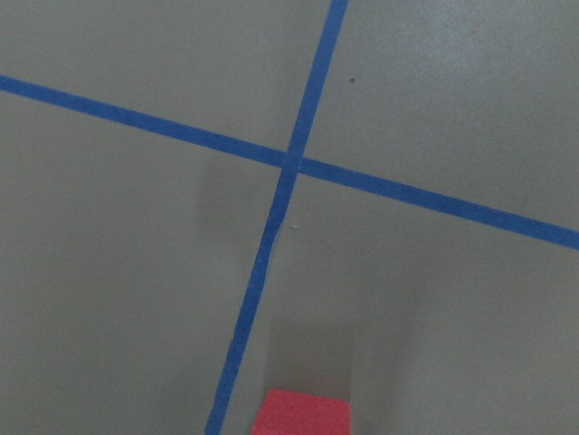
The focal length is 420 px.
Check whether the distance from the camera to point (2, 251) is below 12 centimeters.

No

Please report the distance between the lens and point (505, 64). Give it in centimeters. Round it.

24 centimeters

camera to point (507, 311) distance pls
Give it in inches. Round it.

10 inches

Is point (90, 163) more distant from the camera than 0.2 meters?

Yes

